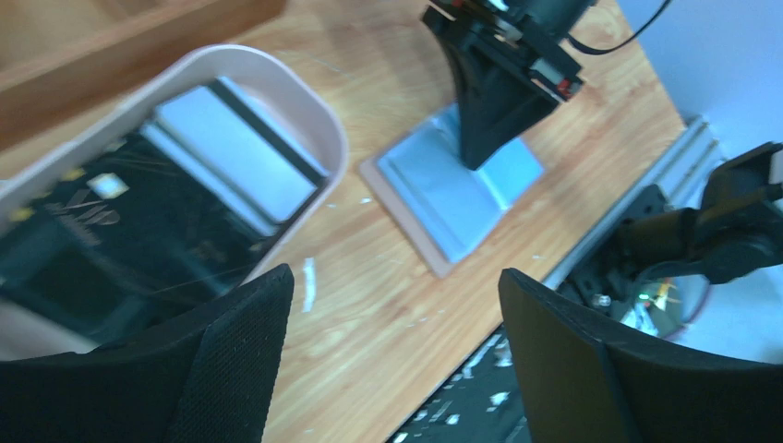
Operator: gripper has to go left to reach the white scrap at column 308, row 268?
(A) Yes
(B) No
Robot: (A)
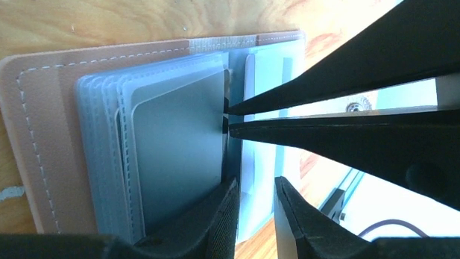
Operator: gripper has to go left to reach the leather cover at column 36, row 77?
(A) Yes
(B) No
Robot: (A)
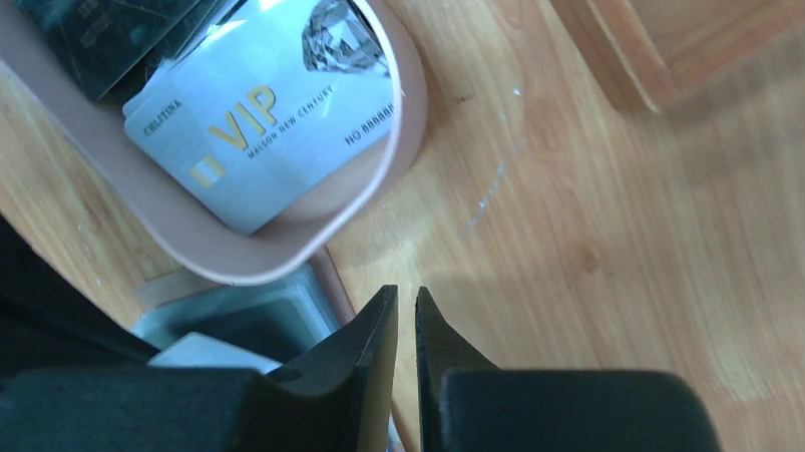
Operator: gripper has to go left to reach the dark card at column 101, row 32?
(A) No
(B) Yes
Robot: (B)
